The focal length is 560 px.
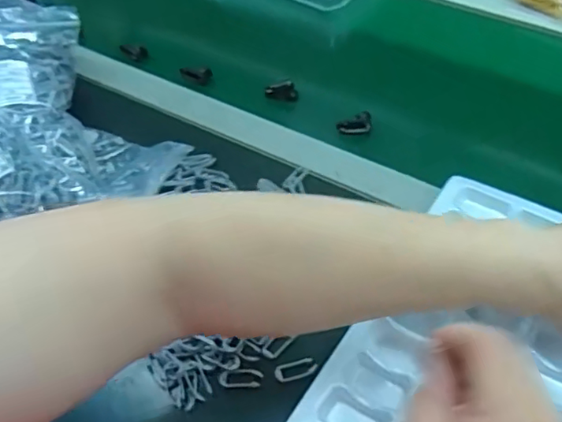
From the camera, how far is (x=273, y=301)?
0.333 m

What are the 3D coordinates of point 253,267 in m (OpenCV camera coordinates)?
(-0.014, 0.033, 0.321)

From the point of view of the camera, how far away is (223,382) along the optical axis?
0.414 meters

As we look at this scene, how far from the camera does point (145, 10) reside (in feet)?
3.790

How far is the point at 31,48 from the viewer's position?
1.925 ft

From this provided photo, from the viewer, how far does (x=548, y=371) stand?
1.274 ft

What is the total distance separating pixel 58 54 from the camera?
1.972ft

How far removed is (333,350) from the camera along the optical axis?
1.316ft

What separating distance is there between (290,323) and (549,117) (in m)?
0.625

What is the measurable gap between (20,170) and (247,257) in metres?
0.257

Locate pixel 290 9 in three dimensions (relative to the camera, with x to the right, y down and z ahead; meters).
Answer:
(0.017, -0.273, 0.796)

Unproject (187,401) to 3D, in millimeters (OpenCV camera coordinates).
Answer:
(-66, 138, 406)

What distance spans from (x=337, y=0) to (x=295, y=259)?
0.507 metres

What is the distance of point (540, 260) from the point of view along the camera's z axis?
1.087 ft

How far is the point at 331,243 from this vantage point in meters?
0.327

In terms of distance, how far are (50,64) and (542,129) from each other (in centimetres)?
65.7

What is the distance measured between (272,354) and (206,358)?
0.049 m
